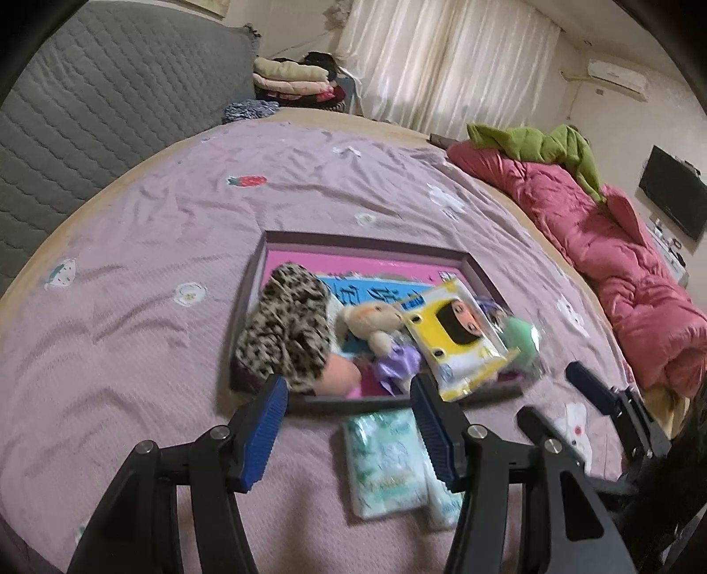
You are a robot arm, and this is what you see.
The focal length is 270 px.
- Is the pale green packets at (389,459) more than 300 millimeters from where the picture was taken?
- no
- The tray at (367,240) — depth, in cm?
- approx. 36 centimeters
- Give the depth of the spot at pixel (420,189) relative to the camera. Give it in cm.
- approx. 57 centimeters
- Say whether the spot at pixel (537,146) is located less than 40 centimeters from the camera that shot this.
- no
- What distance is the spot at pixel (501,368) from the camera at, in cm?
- approx. 19 centimeters
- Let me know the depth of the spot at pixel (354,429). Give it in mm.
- approx. 177 millimeters
